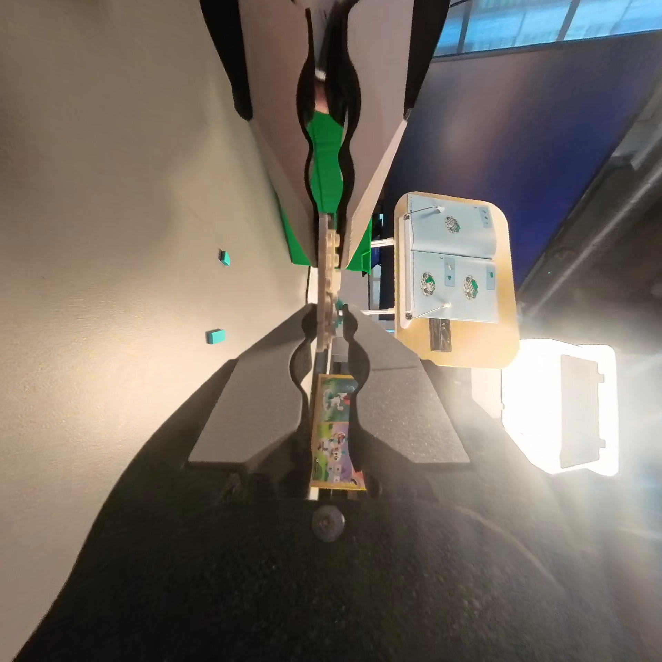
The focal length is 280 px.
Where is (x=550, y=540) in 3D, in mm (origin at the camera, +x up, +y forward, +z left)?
(-39, 51, -40)

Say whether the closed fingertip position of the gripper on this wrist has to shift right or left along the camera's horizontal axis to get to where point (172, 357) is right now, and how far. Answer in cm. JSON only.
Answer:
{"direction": "left", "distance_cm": 8.6}

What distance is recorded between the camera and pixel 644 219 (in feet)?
7.758

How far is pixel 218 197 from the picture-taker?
0.637 feet

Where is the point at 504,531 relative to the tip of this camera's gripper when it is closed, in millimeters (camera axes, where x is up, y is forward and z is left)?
(-51, -101, -33)

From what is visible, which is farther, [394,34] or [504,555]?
[394,34]

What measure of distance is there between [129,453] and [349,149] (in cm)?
16.2

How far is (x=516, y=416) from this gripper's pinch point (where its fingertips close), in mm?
680

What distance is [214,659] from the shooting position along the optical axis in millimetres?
37

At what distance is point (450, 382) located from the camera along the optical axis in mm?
86

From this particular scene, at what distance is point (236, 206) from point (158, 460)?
20.4 cm

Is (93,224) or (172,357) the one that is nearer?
(93,224)

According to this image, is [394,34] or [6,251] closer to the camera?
[6,251]

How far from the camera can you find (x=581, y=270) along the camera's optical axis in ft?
9.002

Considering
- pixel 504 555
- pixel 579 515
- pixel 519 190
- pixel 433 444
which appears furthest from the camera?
pixel 579 515

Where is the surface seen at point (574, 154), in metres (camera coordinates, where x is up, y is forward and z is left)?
(0.770, 1.213, -1.066)

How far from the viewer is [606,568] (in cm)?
277.6

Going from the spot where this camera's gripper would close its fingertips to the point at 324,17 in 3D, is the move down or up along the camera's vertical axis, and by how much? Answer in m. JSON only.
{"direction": "up", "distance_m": 0.114}

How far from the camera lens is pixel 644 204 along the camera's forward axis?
210.2 cm

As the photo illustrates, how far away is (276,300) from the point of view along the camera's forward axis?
1.028ft

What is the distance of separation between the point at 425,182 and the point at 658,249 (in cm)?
237.6

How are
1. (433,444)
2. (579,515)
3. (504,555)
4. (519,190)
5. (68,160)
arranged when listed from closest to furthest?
1. (504,555)
2. (433,444)
3. (68,160)
4. (519,190)
5. (579,515)

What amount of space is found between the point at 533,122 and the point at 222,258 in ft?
5.000

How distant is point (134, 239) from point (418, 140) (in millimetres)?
1438

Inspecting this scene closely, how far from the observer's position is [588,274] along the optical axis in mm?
2853

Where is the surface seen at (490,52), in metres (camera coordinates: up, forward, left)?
(0.979, 0.976, -0.560)

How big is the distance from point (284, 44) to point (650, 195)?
319.0 cm
